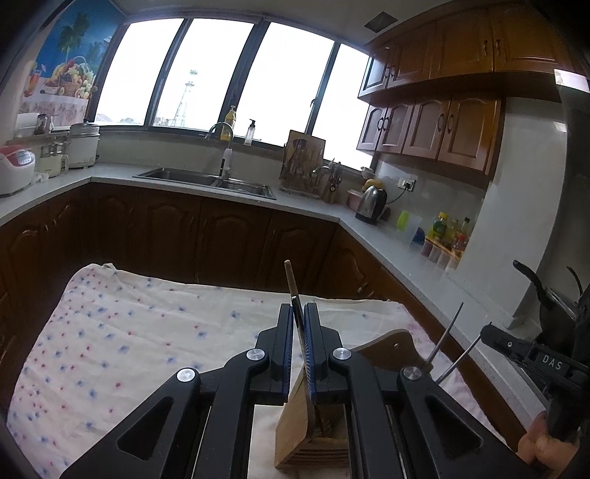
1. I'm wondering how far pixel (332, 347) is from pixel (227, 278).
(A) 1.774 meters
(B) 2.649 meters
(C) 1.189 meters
C
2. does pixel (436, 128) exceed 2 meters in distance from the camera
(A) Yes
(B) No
B
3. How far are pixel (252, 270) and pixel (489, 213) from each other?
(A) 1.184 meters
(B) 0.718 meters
A
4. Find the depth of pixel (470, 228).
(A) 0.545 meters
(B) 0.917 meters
B
